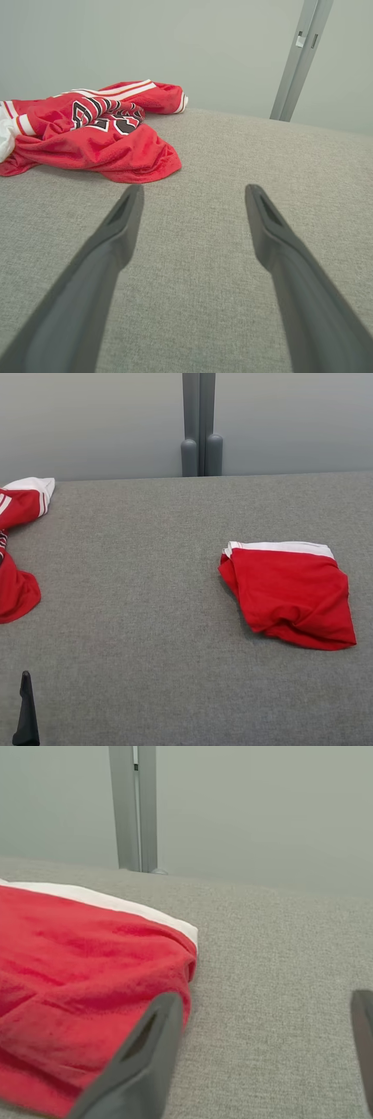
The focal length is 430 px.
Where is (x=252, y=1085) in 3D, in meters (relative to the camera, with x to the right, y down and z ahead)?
(0.036, 0.084, 0.226)

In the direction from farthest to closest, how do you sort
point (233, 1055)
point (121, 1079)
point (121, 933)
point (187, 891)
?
point (187, 891) > point (121, 933) > point (233, 1055) > point (121, 1079)

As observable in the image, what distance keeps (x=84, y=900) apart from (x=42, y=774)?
0.562m

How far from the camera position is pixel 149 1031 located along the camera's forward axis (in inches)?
3.67

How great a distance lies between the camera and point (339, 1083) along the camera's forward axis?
0.226 meters

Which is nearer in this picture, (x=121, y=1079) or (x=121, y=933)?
(x=121, y=1079)

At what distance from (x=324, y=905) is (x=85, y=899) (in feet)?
0.839

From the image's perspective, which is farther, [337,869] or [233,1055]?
[337,869]

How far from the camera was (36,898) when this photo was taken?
0.978 ft

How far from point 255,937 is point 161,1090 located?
11.30 inches

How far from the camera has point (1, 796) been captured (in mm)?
814

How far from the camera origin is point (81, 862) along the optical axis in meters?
0.846

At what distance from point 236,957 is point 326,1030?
0.096 metres

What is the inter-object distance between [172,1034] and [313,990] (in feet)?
0.728

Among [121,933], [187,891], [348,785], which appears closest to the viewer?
[121,933]

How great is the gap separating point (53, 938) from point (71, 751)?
0.587 meters

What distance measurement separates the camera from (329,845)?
2.483 feet

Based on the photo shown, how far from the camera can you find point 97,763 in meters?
0.756

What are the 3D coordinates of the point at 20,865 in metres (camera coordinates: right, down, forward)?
(-0.176, -0.070, 0.491)

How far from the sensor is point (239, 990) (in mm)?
294

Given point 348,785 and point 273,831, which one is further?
point 273,831

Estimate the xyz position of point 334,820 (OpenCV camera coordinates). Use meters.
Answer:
(0.259, -0.195, 0.734)

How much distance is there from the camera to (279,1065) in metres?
0.238
